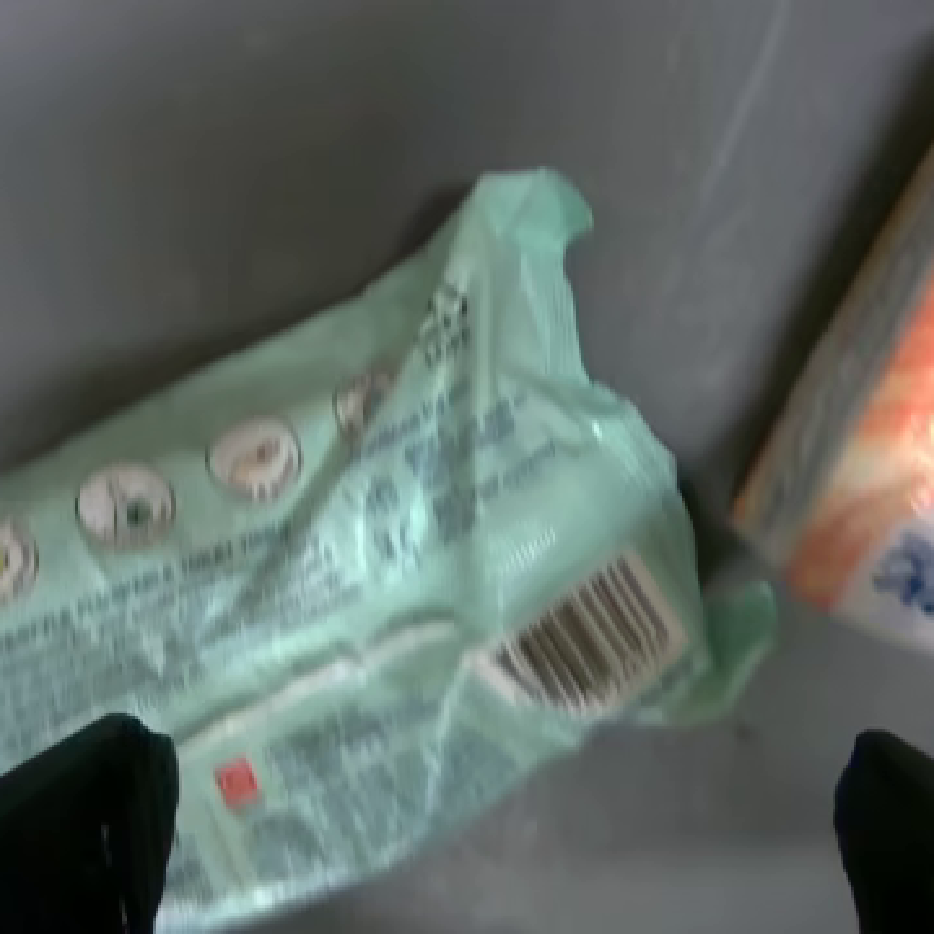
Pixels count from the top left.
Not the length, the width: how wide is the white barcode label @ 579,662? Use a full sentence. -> To fit around the white barcode label @ 579,662, the fingers should spread 16 mm.
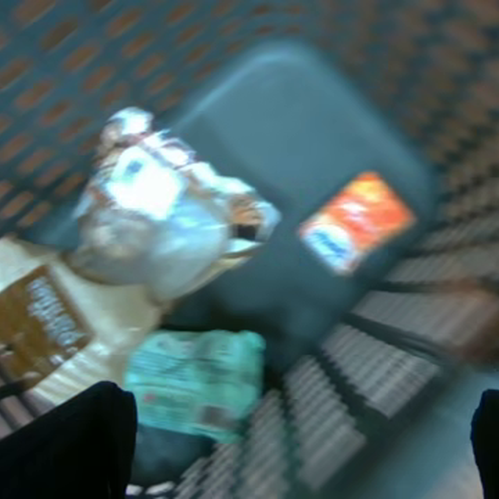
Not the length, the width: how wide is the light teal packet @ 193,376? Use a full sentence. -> To fit around the light teal packet @ 193,376, the fingers should spread 71 mm.
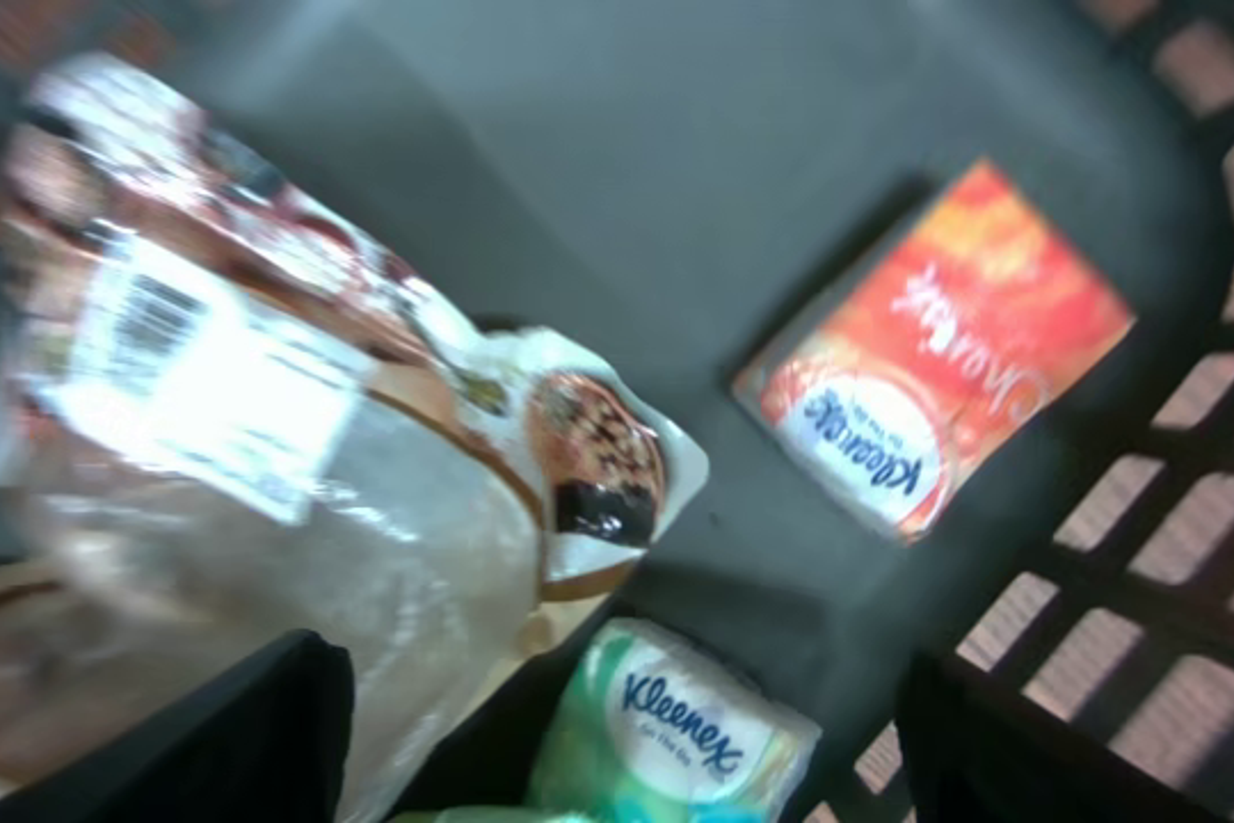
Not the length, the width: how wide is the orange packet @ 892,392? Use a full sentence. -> To fit around the orange packet @ 892,392, the fingers should spread 51 mm.
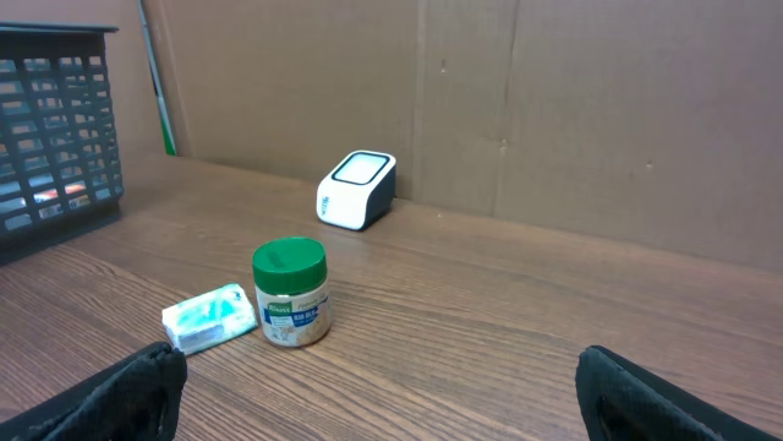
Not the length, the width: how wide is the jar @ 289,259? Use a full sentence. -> To fit around the jar @ 289,259, the fingers should spread 63 mm.
